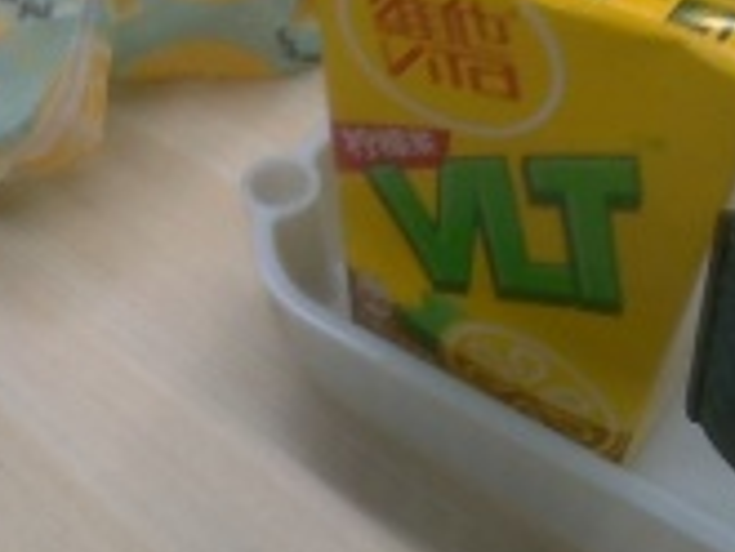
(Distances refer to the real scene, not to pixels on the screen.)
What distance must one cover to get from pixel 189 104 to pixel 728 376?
19.9 cm

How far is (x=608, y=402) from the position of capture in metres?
0.18

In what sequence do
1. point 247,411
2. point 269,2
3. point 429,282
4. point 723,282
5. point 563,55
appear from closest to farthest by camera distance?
point 723,282 < point 563,55 < point 429,282 < point 247,411 < point 269,2

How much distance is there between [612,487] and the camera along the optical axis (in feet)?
0.53

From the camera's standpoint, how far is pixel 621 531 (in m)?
0.17

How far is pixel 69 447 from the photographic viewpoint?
212 millimetres

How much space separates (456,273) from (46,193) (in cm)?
13.0

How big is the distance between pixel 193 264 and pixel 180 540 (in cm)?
6.9

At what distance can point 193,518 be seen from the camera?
0.20 meters

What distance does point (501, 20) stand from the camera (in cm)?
12.8

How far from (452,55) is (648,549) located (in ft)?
0.30

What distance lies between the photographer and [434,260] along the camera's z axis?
17.8cm

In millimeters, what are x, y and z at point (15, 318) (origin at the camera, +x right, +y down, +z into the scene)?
(-87, 11, 231)

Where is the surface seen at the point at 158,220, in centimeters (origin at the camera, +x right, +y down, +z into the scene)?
(-5.5, -1.4, 24.7)

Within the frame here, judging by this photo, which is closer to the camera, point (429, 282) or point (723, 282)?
point (723, 282)

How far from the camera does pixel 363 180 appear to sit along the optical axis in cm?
17.2

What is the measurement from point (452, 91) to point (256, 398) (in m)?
0.10

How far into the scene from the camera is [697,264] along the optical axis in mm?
143

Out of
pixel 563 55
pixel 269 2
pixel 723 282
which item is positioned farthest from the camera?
pixel 269 2

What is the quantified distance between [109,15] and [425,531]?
0.479 feet

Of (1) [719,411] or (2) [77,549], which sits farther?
(2) [77,549]

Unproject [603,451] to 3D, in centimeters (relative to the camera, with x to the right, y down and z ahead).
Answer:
(4.3, 3.2, 19.2)

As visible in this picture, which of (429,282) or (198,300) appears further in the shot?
(198,300)
